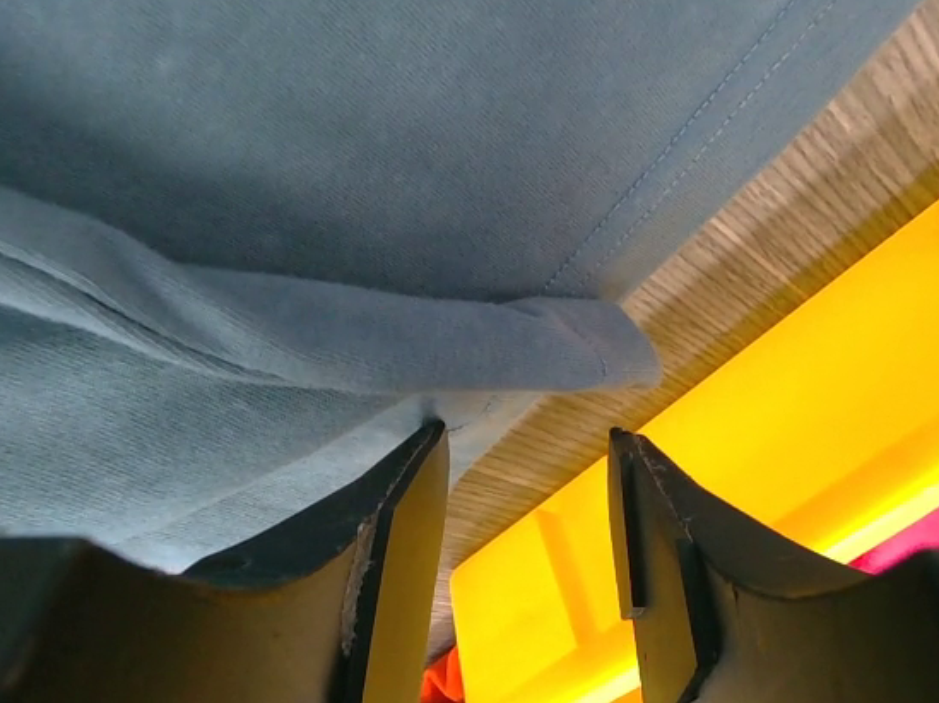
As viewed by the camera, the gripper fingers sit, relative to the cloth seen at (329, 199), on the right.
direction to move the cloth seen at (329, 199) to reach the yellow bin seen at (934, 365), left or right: right
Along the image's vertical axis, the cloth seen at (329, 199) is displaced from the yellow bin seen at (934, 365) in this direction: up.
